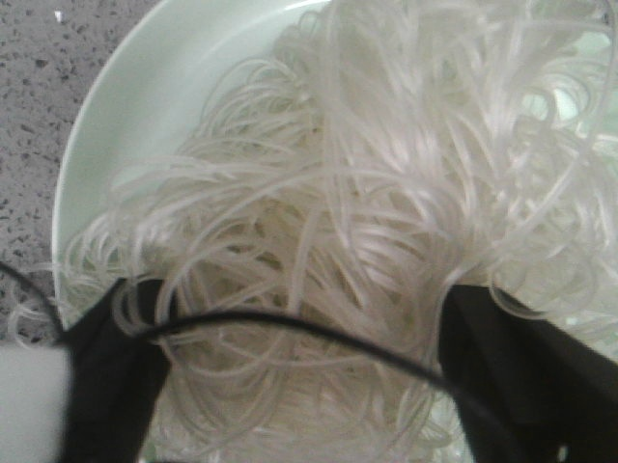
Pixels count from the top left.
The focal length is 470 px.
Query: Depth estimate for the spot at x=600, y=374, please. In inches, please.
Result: 2.9 inches.
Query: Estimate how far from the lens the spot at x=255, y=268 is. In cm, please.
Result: 11.5 centimetres.
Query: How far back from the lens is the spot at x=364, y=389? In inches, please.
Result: 4.5 inches.
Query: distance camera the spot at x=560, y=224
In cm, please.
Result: 12.7 centimetres.
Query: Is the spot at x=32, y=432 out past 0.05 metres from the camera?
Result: Yes.
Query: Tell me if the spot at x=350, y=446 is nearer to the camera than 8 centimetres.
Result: No.
